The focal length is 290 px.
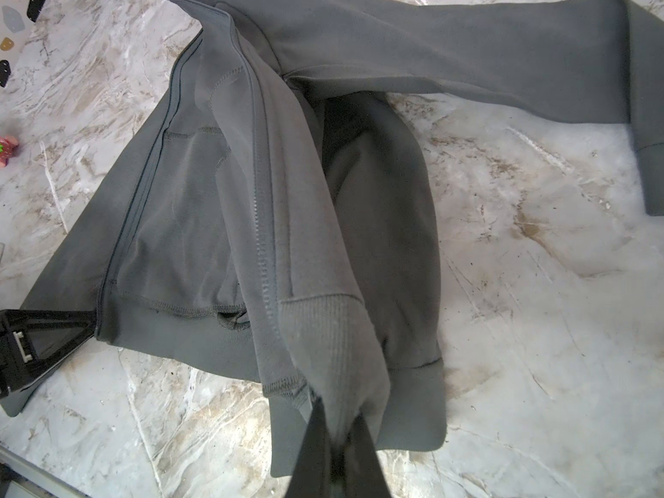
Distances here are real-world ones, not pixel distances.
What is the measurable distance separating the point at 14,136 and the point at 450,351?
707mm

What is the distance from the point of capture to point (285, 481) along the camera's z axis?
25.9 centimetres

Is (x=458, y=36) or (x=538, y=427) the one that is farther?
(x=458, y=36)

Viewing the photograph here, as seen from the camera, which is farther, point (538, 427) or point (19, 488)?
point (19, 488)

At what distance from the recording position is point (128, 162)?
1.288 feet

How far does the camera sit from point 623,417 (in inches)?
8.27

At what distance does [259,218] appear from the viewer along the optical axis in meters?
0.117

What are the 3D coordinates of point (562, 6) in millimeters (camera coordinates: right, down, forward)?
(229, -226, 281)

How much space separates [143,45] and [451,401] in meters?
0.604

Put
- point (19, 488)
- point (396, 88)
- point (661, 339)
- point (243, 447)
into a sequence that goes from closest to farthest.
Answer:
point (661, 339) → point (243, 447) → point (396, 88) → point (19, 488)

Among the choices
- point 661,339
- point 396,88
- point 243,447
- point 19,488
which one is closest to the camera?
point 661,339

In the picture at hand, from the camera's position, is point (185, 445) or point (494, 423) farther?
point (185, 445)

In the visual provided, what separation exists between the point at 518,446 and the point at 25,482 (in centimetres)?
50.3

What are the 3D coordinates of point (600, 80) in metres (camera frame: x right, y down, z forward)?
(0.245, -0.144, 0.258)

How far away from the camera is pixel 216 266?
0.315 metres

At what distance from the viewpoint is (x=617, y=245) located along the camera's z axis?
0.769 ft

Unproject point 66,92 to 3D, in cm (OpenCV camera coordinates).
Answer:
(-42.8, -23.6, 46.8)

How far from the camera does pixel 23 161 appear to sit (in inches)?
17.89

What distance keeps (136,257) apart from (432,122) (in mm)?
366

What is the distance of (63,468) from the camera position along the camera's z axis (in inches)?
12.44

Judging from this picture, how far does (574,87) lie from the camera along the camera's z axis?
26.4cm

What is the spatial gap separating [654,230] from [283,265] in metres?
0.308

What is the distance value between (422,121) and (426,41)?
83 millimetres
